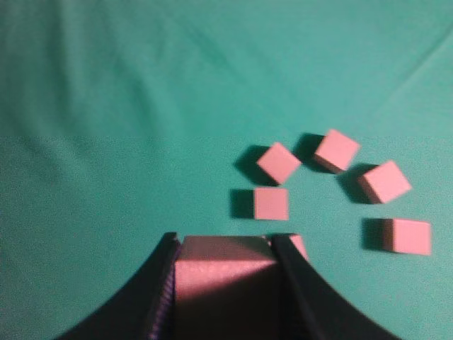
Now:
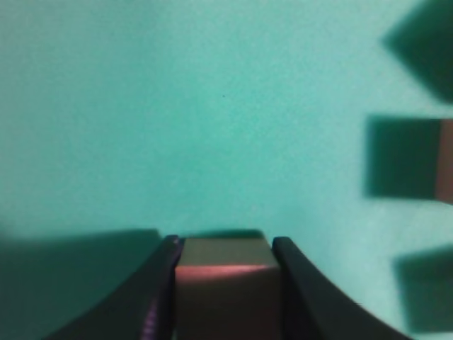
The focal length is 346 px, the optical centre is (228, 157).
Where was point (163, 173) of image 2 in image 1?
[146, 210]
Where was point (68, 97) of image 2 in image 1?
[114, 185]
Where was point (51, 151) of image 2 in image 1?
[108, 204]
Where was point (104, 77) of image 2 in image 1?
[127, 178]
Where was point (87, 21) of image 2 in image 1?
[122, 160]
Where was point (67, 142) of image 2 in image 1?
[113, 200]
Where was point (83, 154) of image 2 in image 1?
[118, 204]
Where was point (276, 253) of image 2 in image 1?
on the gripper
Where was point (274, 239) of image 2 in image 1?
on the gripper
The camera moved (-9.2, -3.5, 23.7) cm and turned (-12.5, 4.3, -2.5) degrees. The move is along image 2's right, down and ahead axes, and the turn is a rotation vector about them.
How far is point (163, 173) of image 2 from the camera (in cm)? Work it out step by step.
Same point in image 1: (146, 210)
Lens distortion: small
Without the rotation = (146, 210) rotated by (12.5, -4.3, 2.5) degrees = (118, 130)
Disparity in x = 118 − 163 = -45 px
Pixels from centre = 118 − 228 = -110 px
Depth = (focal length × move right − pixels from centre × move ahead) / disparity = (346 × (-9.2) − (-110) × 23.7) / (-45) = (-3183.2 − (-2607)) / (-45) = -576.2 / (-45) = 12.8 cm
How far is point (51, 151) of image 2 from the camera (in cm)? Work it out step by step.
Same point in image 1: (108, 204)
Lens distortion: small
Without the rotation = (108, 204) rotated by (12.5, -4.3, 2.5) degrees = (78, 122)
Disparity in y = 122 − 151 = -29 px
Pixels from centre = 122 − 157 = -35 px
Depth = (focal length × move down − pixels from centre × move ahead) / disparity = (346 × (-3.5) − (-35) × 23.7) / (-29) = (-1211 − (-829.5)) / (-29) = -381.5 / (-29) = 13.2 cm
